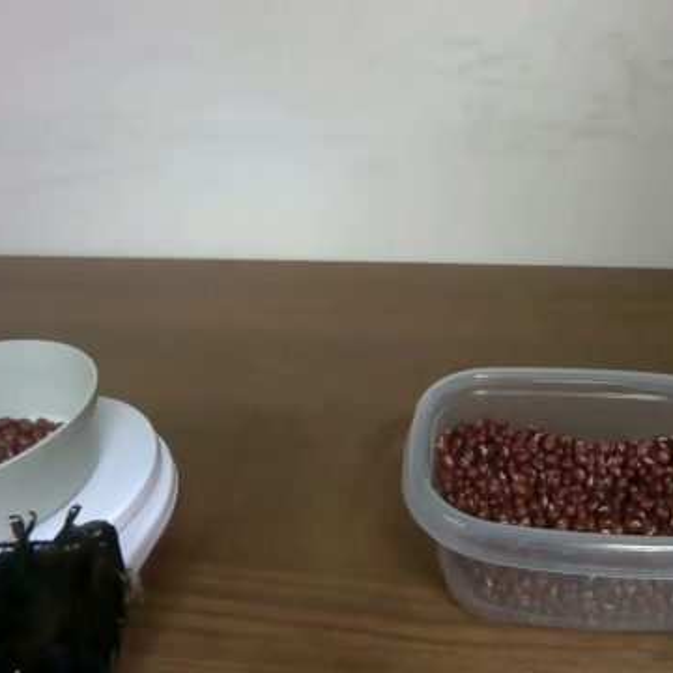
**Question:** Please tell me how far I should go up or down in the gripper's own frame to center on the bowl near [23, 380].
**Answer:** Down: 8.6 centimetres

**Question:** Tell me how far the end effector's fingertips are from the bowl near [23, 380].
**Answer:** Roughly 31.5 centimetres

